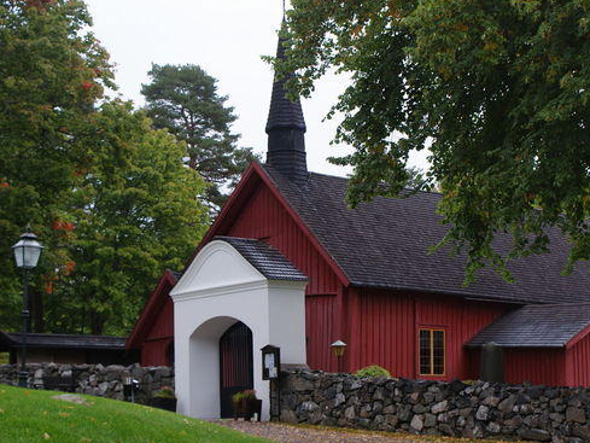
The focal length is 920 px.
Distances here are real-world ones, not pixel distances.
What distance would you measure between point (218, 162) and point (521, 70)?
145ft

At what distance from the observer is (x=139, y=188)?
136ft

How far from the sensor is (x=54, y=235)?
95.0ft

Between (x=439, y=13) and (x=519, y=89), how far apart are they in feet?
7.12

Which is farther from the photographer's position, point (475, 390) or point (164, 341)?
point (164, 341)

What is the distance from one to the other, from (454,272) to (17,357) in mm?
15790

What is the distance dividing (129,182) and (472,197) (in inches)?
1059

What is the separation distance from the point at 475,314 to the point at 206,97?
38526mm

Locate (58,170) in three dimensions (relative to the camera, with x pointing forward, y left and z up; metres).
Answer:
(27.78, 7.09, 1.52)

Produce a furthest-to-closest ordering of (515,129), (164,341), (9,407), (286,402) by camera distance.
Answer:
(164,341) → (286,402) → (515,129) → (9,407)

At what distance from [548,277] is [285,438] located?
15.7 meters

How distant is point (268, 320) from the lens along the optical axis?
22.7 m

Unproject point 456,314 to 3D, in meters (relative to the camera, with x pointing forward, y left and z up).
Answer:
(25.90, -4.59, -2.64)

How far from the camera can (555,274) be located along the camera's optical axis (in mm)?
30297

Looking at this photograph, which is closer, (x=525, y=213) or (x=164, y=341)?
(x=525, y=213)

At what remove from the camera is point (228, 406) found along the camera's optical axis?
25449mm

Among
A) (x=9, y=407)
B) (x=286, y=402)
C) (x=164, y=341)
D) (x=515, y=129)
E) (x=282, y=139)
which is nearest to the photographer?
(x=9, y=407)

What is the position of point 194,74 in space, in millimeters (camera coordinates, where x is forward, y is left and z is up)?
(61243, 6661, 9801)

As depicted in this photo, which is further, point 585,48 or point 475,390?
point 475,390

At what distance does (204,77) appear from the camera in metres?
61.6

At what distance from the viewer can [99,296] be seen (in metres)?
40.5

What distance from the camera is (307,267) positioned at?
2445 cm

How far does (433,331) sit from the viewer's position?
2537 centimetres
